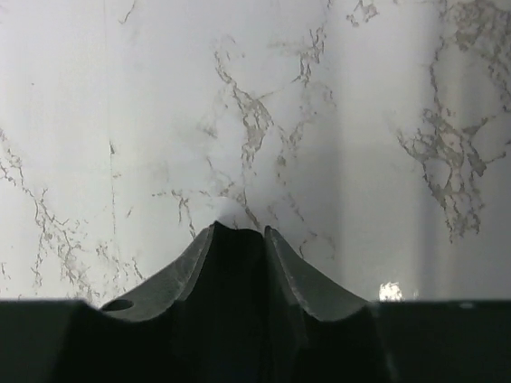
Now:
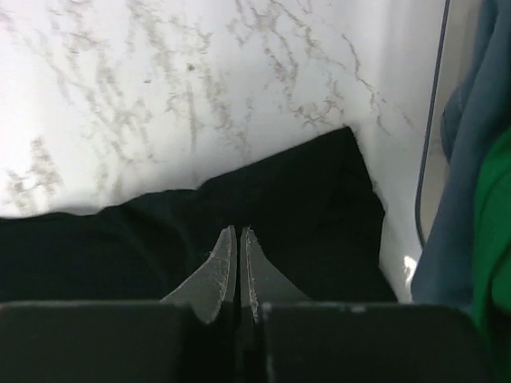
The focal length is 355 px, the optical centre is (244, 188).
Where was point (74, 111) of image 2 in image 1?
out of view
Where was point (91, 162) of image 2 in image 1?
out of view
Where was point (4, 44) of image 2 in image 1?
out of view
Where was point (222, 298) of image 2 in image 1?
on the gripper
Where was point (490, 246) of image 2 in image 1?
moved
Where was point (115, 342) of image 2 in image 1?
on the gripper
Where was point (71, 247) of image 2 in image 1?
out of view
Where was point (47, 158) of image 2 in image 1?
out of view
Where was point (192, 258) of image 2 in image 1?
out of view
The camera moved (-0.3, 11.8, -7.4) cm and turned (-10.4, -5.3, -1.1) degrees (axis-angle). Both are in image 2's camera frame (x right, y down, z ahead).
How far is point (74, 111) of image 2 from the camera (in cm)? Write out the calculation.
Same point in image 1: out of view, so can't triangulate
Depth ≈ 29.6 cm
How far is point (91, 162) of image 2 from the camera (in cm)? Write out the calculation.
Same point in image 1: out of view, so can't triangulate
Depth ≈ 29.8 cm
